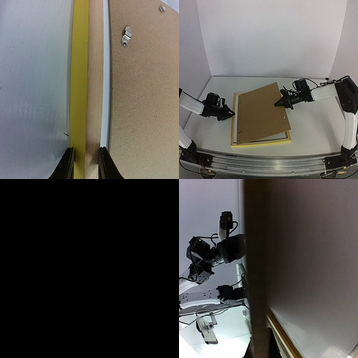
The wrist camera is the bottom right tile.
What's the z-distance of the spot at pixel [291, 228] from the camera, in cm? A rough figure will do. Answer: Roughly 20 cm.
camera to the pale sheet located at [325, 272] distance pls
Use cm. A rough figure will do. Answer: It's 14 cm away.
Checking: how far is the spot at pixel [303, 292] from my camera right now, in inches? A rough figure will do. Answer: 8 in.
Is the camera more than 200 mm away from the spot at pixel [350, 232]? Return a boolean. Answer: False
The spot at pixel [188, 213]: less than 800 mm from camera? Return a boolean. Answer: True
